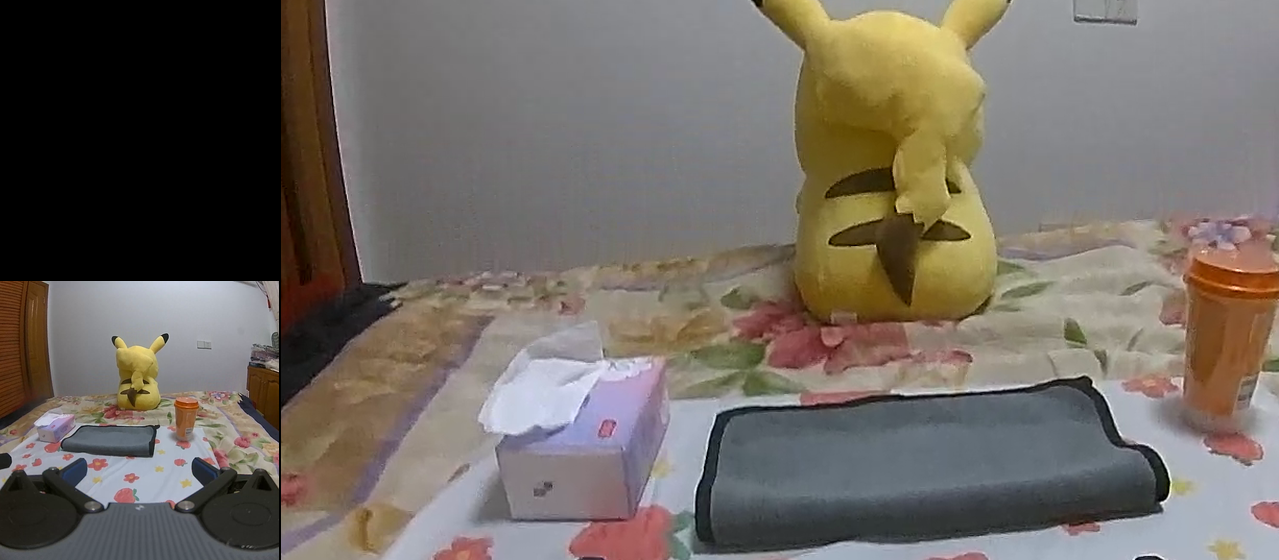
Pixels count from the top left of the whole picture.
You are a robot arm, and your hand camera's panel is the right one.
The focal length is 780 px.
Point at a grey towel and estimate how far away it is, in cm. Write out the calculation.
Location: (921, 467)
Endpoints: (698, 486), (1151, 448)
Size in the image = sqrt((1151 - 698)**2 + (486 - 448)**2) = 455 px
Actual size ~ 30.1 cm
Depth = focal length * actual size / size in the image = 780 * 30.1 / 455 = 51.6 cm
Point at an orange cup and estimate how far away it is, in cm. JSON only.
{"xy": [1231, 341], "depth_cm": 54.9}
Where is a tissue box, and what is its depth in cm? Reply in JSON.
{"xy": [586, 440], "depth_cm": 47.1}
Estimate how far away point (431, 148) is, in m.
1.670
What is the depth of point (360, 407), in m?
0.630
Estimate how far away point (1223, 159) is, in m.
1.887
